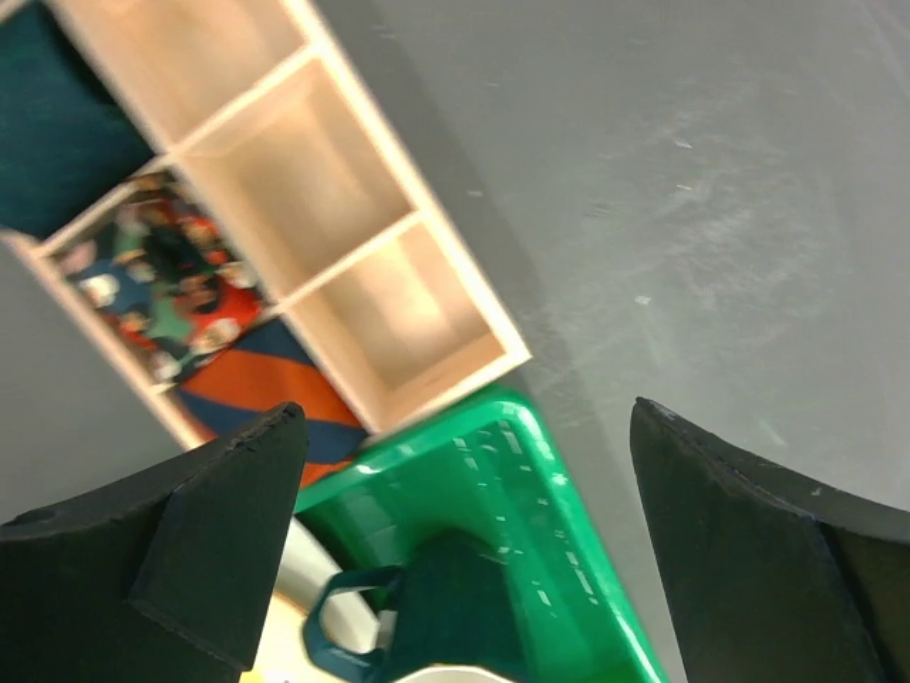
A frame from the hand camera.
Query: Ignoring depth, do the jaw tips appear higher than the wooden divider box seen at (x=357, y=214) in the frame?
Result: No.
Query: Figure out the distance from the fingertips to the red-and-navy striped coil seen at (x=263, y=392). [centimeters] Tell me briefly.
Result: That's about 12.2 cm.
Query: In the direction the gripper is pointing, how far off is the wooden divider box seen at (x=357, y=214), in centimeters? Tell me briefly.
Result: 15.0 cm.
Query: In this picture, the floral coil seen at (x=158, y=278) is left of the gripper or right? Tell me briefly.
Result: Hmm, left.
